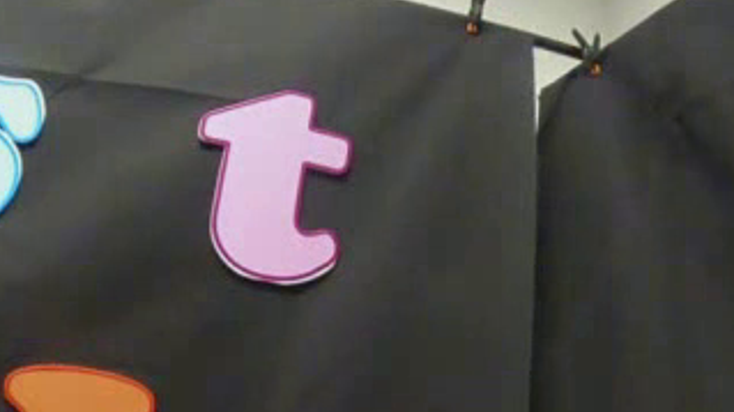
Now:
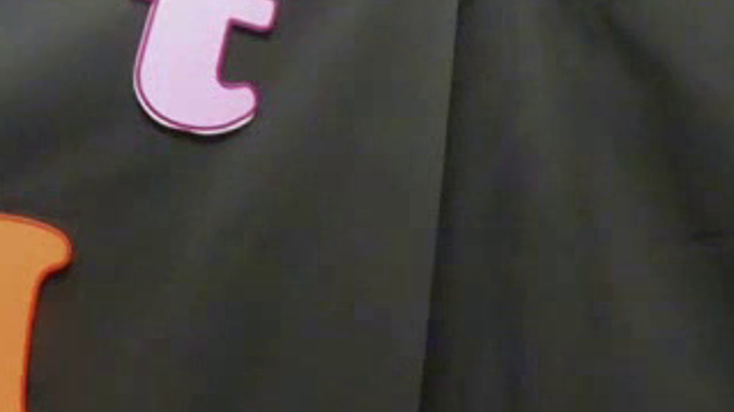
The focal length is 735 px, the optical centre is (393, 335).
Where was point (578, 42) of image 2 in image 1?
[659, 156]
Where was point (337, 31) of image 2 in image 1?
[414, 169]
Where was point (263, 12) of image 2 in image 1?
[337, 154]
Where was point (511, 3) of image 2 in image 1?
[592, 124]
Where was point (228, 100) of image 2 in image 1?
[307, 248]
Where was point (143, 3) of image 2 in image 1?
[215, 149]
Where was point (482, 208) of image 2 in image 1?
[578, 339]
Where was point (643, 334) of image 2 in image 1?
out of view
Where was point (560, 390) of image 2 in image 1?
out of view
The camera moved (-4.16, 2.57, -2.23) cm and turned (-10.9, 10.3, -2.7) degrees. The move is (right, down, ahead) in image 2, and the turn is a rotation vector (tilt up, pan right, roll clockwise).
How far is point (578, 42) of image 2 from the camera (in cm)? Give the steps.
In image 1: (659, 156)
Lens distortion: too large to triangulate
Depth by eye ≈ 80.2 cm
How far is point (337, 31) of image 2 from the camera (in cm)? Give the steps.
In image 1: (414, 169)
Lens distortion: too large to triangulate
Depth by eye ≈ 80.8 cm
